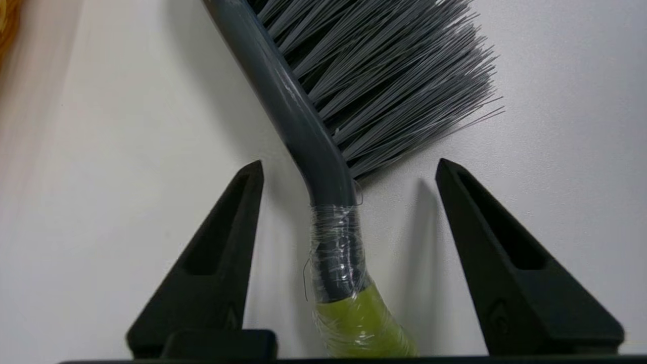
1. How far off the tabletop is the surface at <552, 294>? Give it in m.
Its height is 0.054 metres.
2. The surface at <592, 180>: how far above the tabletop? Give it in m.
It's 0.000 metres up.
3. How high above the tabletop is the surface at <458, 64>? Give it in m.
Its height is 0.028 metres.
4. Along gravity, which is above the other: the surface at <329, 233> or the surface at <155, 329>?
The surface at <155, 329> is higher.
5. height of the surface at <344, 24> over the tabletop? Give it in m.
Its height is 0.035 metres.
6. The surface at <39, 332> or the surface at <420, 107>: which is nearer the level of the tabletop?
The surface at <39, 332> is lower.
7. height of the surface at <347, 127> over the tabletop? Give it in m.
Its height is 0.027 metres.
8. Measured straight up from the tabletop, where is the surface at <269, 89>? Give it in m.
It's 0.037 metres up.
